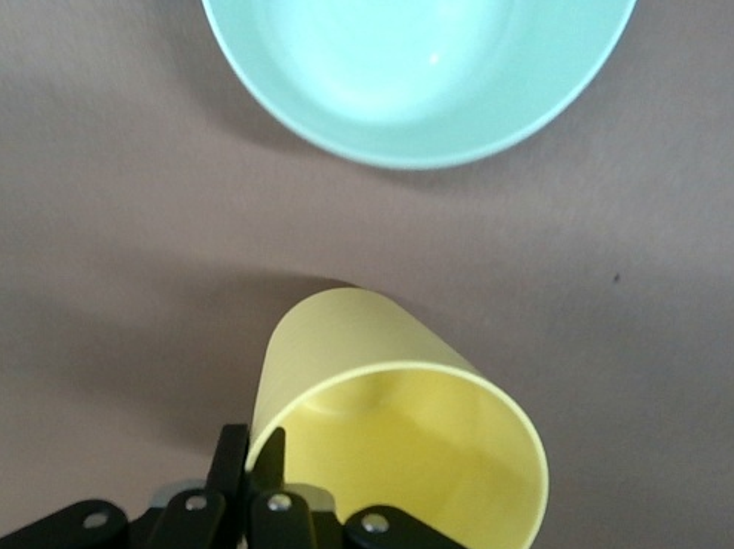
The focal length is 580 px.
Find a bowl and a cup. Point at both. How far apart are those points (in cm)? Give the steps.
Bowl: at (416, 21), depth ≈ 19.4 cm
Cup: at (403, 422), depth ≈ 19.9 cm
Gap in the image plane ≈ 13.7 cm
Depth gap = 19.9 − 19.4 = 0.5 cm
Straight-line distance = √(gap in the image plane² + depth gap²) = √(13.7² + 0.5²) = 13.7 cm
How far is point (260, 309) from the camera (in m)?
0.216
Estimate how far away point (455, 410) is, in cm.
17.8
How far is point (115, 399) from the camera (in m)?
0.224
